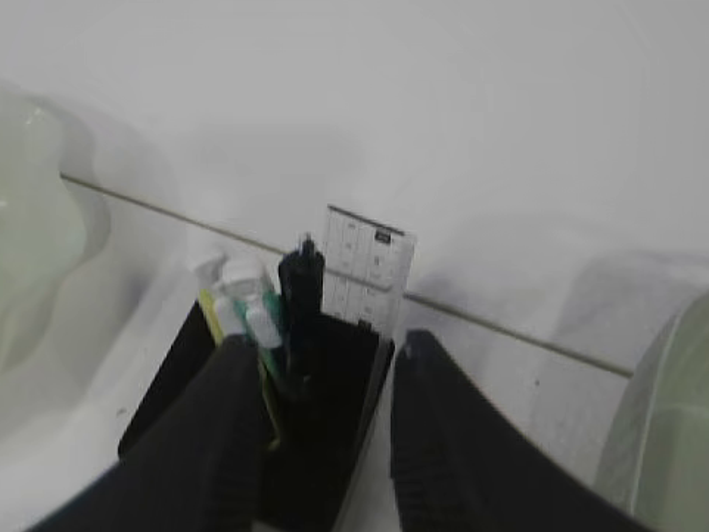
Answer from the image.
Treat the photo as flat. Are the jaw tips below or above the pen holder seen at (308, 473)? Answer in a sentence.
In the photo, the jaw tips are above the pen holder seen at (308, 473).
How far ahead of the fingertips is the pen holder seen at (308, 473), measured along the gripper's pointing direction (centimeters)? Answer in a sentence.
Moving straight along its axis, the tool tip reaches the level of the pen holder after 14.5 centimetres.
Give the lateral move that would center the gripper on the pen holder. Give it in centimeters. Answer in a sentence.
The lateral shift required before the jaws line up with the pen holder is 0.4 centimetres to the left.
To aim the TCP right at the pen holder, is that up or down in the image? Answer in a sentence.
In this camera frame, the fingers aim at the pen holder once they move down.
